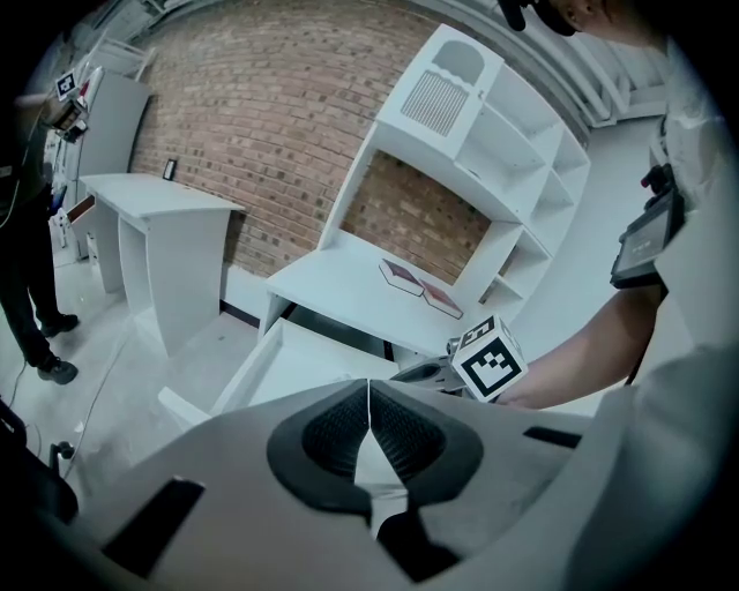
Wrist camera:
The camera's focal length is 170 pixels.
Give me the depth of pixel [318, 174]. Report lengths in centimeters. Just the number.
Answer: 77.0
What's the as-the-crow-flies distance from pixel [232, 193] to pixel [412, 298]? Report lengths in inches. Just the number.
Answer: 44.7
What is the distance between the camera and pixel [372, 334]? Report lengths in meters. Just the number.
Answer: 0.356
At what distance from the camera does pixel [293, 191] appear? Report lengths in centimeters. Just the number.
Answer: 79.7
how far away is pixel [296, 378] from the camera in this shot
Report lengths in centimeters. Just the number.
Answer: 37.9
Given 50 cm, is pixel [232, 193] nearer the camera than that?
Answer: No.
